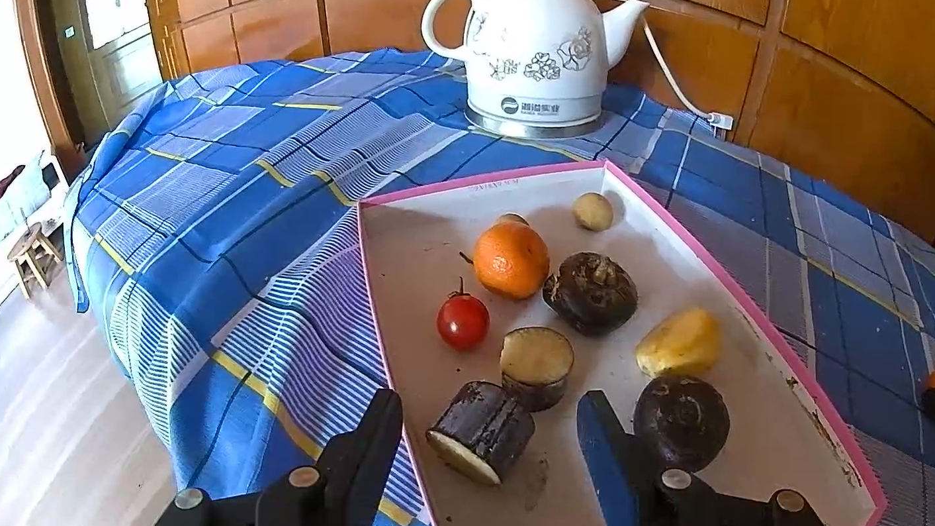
First claim: the orange seen at x=511, y=258 is not nearer the camera than the white electric kettle. Second claim: the white electric kettle is not nearer the camera than the orange seen at x=511, y=258. Which is accurate, the second claim or the first claim?
Answer: The second claim
Which of the white electric kettle or the orange seen at x=511, y=258 would a ball rolled straight from the camera at constant speed take longer to hit, if aimed at each in turn?
Answer: The white electric kettle
If you scatter-plot the objects' pixel coordinates on matplotlib's default y-up axes without inverting them, which of the white electric kettle or the orange seen at x=511, y=258 is plotted lower?
Answer: The white electric kettle
